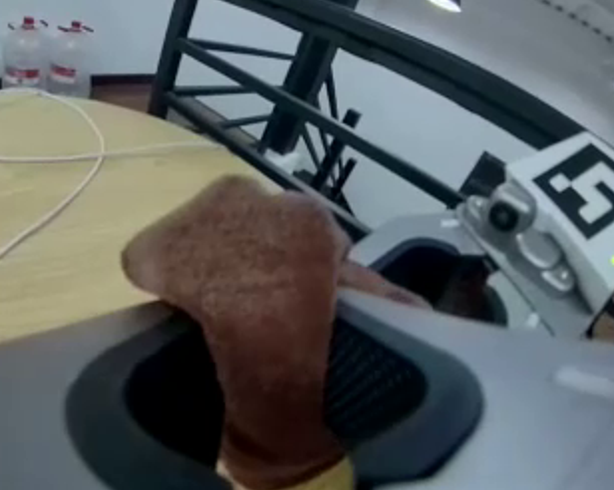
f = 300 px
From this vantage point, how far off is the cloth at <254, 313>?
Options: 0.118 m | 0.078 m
0.078 m
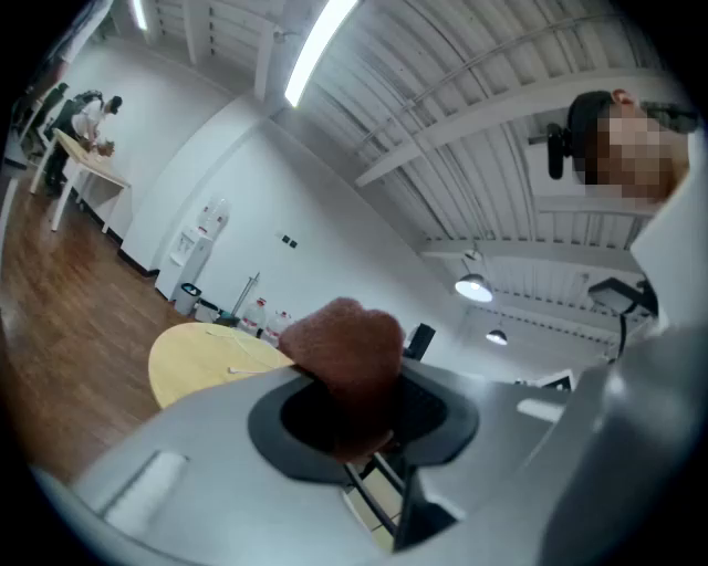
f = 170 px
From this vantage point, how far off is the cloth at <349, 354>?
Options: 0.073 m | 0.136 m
0.073 m
